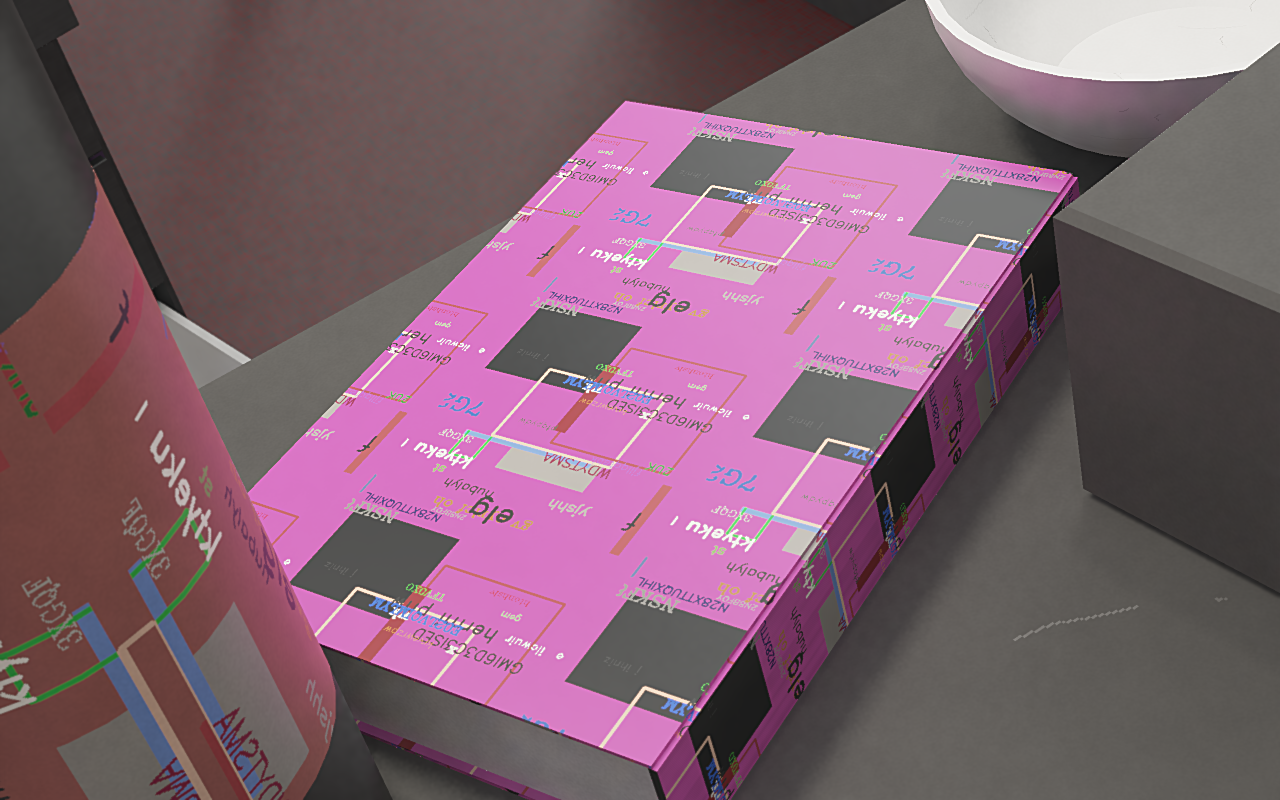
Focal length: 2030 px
Estimate the distance that separates the book located at <659, 447> and the surface at <1262, 571>. Reply in plain English.
120 millimetres
Estimate depth: the book located at <659, 447>. Reply in plain English.
Approximately 414 millimetres.
Camera distance of the surface at <962, 1>? Reply in plain English.
That's 516 millimetres.
I want to know how far the surface at <141, 47> is from the camera. Reply in plain English.
2510 millimetres, roughly.
How far into the scene is the surface at <550, 600>, counting from the camera? Reply in plain English.
About 387 millimetres from the camera.
How far is the surface at <1074, 682> from where the picture was taken? Reply in plain English.
Maybe 379 millimetres.
